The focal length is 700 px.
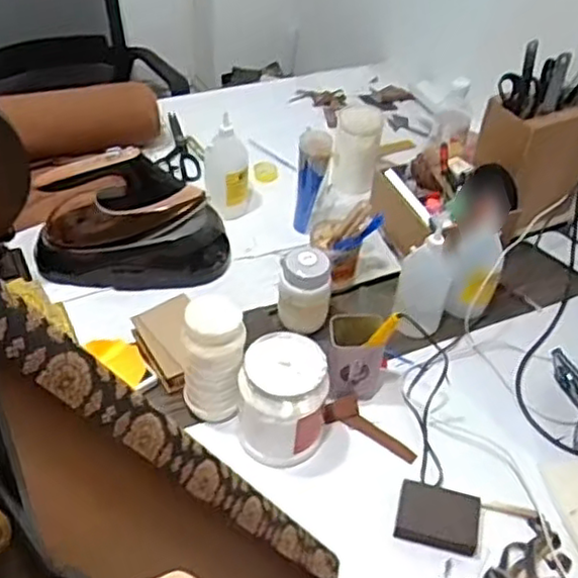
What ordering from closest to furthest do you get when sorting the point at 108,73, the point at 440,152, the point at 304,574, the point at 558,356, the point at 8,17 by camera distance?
the point at 304,574, the point at 558,356, the point at 440,152, the point at 8,17, the point at 108,73

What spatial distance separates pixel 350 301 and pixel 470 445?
1.052 ft

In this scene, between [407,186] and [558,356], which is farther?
[407,186]

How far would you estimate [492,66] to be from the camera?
1.42m

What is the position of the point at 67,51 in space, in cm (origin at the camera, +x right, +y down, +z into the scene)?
(-65.2, -70.0, 205.9)

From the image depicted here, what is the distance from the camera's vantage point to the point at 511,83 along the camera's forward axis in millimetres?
1120

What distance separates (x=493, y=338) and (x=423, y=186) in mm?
304

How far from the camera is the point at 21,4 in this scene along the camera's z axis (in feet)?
6.30

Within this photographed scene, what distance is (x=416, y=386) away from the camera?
100.9 centimetres

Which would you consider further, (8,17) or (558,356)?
(8,17)

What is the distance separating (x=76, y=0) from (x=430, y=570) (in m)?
1.83

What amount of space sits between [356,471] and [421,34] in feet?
3.83

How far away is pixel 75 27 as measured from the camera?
6.667 ft

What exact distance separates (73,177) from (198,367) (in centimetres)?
38.0

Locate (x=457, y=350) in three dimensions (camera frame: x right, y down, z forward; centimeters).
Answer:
(25.8, 9.4, 106.5)

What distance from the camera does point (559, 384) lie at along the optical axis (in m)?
1.02

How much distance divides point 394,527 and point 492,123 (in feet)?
2.30

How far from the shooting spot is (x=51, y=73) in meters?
2.08

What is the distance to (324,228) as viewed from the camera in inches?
45.47

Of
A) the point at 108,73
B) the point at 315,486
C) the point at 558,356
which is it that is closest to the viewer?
the point at 315,486

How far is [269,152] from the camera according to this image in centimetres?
144.6

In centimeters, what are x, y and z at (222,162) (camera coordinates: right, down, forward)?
(-11.4, -21.9, 120.4)

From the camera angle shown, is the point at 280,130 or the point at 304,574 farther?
the point at 280,130
